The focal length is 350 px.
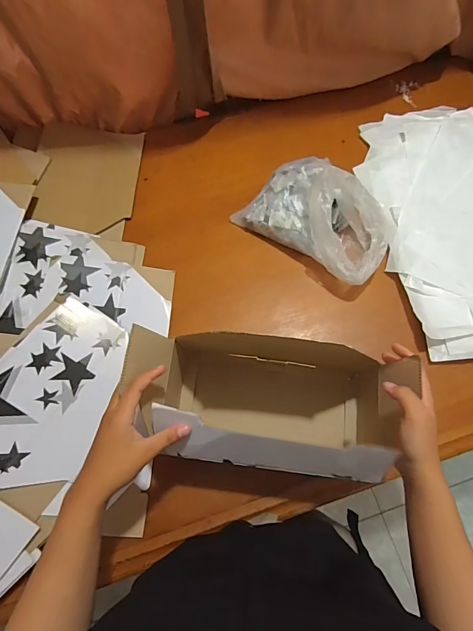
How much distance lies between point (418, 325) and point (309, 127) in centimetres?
49.4

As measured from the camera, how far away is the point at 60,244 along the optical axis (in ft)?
2.071

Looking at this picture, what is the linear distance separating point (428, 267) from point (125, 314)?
1.720ft

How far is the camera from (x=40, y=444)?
51.4 centimetres

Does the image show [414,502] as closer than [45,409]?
Yes

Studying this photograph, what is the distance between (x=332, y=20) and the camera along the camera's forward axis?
2.158 ft

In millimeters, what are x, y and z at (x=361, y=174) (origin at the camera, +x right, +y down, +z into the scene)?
(239, -265, 672)

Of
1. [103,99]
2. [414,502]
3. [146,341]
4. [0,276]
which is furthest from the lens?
[103,99]

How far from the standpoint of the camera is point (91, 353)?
557mm

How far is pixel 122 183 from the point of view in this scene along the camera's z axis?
2.372 feet

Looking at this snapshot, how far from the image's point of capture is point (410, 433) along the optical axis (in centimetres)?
34.4

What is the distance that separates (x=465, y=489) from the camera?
1140 millimetres

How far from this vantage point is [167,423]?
1.326 feet

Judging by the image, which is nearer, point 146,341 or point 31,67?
point 146,341

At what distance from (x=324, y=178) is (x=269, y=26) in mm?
334

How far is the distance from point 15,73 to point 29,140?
0.418 ft

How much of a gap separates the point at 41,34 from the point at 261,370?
60.0 centimetres

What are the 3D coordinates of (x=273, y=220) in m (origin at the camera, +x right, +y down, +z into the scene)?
(0.067, -0.166, 0.630)

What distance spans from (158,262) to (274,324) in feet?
0.791

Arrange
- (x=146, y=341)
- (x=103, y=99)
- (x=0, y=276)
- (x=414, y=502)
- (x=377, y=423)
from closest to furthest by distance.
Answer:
(x=414, y=502) → (x=146, y=341) → (x=377, y=423) → (x=0, y=276) → (x=103, y=99)

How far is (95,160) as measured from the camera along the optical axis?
2.430 ft

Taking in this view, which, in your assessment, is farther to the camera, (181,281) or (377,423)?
(181,281)

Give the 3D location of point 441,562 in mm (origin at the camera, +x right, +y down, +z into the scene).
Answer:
(195, 234, 313)
